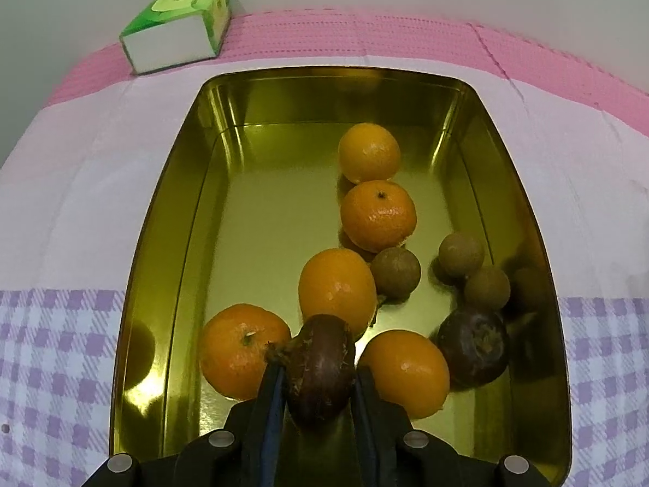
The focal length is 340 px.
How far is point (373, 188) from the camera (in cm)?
16.0
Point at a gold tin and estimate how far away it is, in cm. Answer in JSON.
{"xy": [161, 267], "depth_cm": 14.8}
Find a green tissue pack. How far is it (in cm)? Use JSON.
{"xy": [181, 26], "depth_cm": 23.4}
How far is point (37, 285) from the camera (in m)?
0.175
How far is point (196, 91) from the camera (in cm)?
25.0
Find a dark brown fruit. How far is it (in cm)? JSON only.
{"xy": [321, 374], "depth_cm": 10.5}
